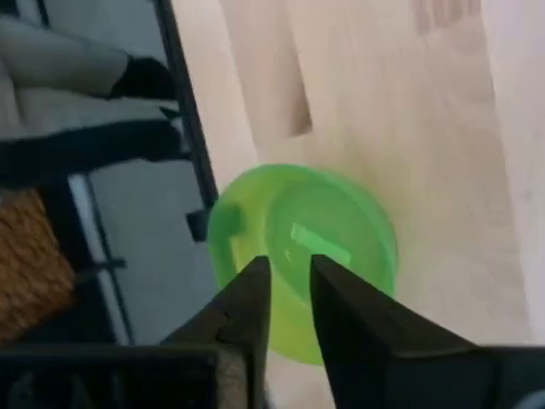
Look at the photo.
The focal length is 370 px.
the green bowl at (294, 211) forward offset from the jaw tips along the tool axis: 13 centimetres
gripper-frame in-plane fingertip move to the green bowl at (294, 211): 2 centimetres to the right, 3 centimetres down
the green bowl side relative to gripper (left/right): right
